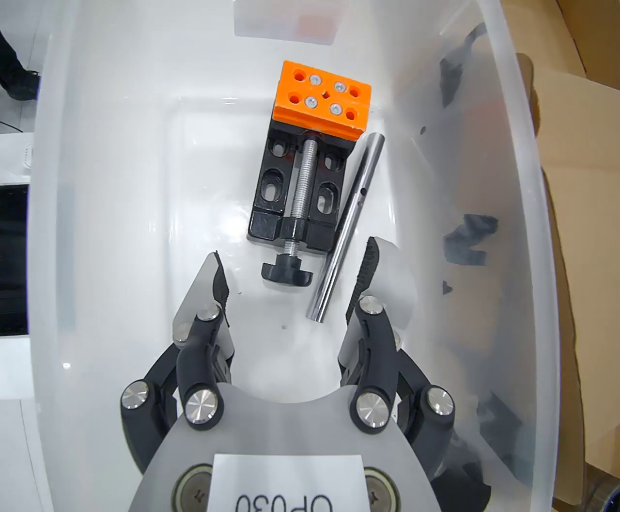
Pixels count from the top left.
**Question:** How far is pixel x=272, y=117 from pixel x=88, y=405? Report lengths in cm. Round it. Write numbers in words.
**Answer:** Twenty-two centimetres.

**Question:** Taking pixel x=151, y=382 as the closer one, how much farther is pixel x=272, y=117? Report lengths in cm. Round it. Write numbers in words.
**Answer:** Seven centimetres.

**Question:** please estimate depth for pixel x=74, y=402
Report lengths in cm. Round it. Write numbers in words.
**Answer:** Fourteen centimetres.

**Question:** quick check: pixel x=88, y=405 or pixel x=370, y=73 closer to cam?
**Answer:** Pixel x=88, y=405.

